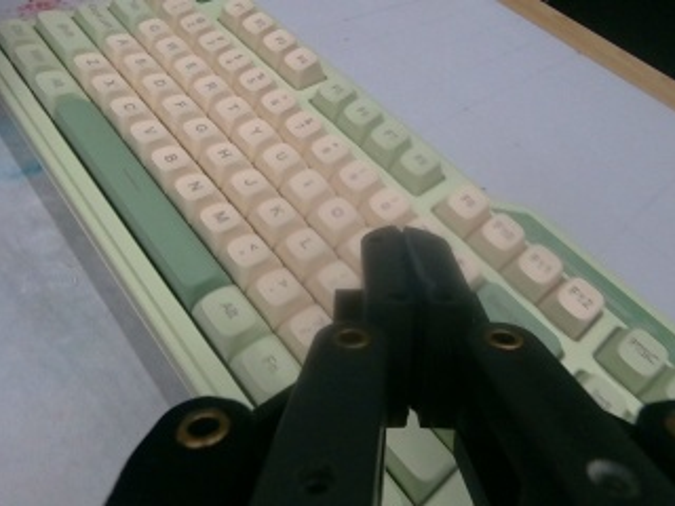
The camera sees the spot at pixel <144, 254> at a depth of 17.4 centimetres.
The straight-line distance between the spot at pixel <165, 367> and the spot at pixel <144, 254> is 4.3 centimetres.
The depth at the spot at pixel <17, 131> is 23.0 centimetres.
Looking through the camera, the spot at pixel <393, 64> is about 31.2 centimetres away.
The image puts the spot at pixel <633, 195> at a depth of 26.5 centimetres.
